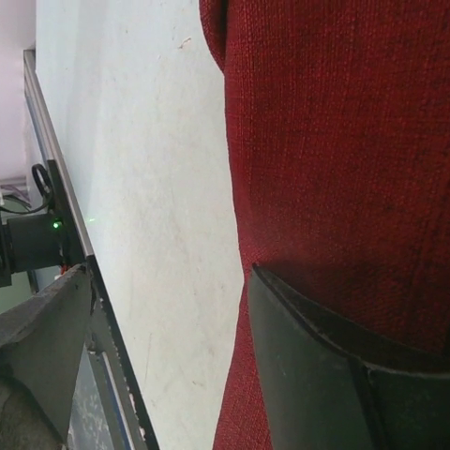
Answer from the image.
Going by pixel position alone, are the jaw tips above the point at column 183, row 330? Yes.
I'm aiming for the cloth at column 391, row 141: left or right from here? Right.
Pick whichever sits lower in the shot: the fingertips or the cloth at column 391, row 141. The fingertips.
